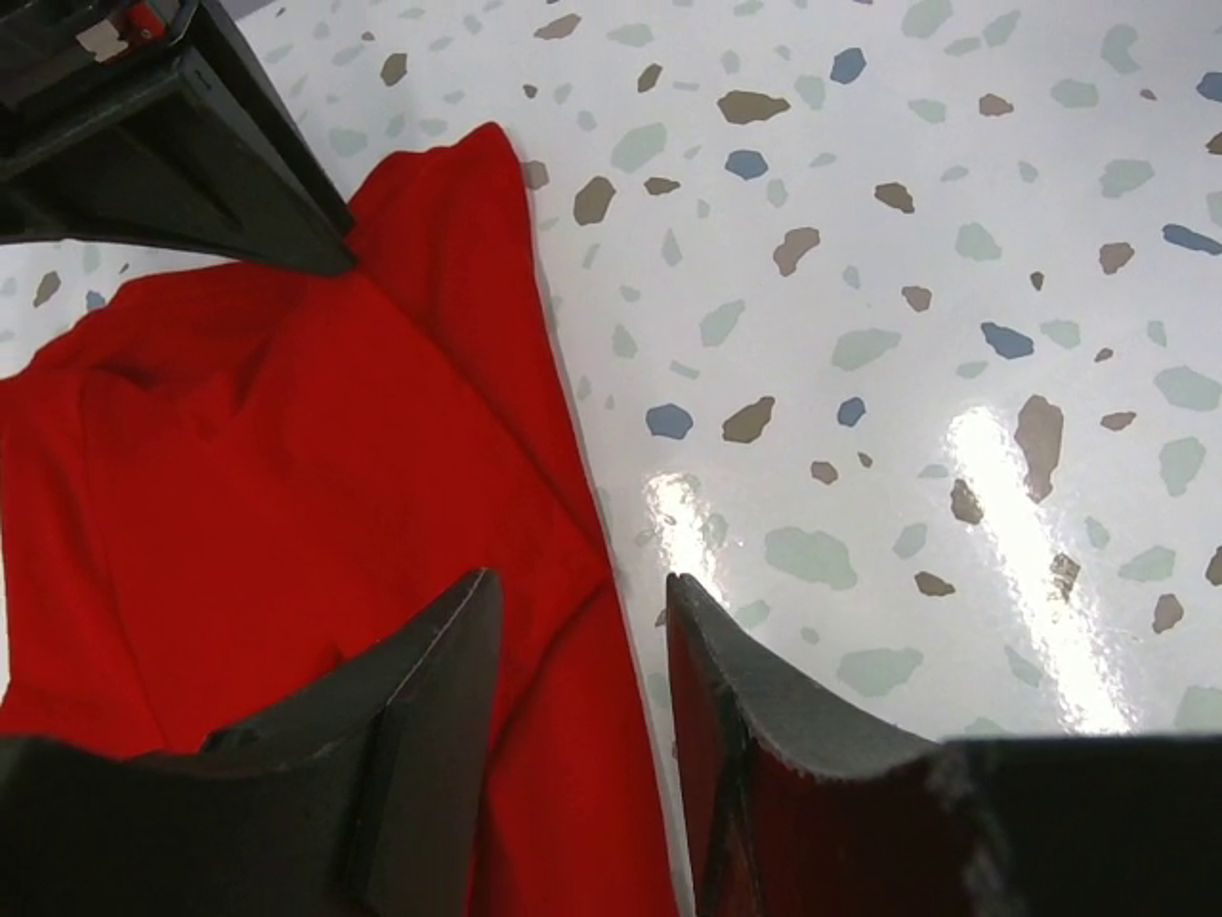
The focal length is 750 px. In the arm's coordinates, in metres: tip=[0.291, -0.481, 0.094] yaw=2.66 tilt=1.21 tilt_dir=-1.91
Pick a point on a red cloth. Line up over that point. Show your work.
Red cloth: at (256, 459)
Going straight down, the gripper lands at: (682, 633)
Error right in the image ≈ -0.151 m
Error up in the image ≈ 0.064 m
Image right, in the arm's axes = (cos(yaw), sin(yaw)) = (cos(2.66), sin(2.66)) = (-0.886, 0.463)
Image up, in the arm's axes = (-sin(yaw), cos(yaw)) = (-0.463, -0.886)
Move = error right · image right + error up · image up = -0.151 · (-0.886, 0.463) + 0.064 · (-0.463, -0.886) = (0.104, -0.127) m
Goal = tip + move = (0.291, -0.481) + (0.104, -0.127) = (0.395, -0.608) m
Distance to move = √(0.104² + (-0.127)²) = 0.164 m
Lined up to begin with (within 0.02 m)? 0.164 ≥ 0.02, so no
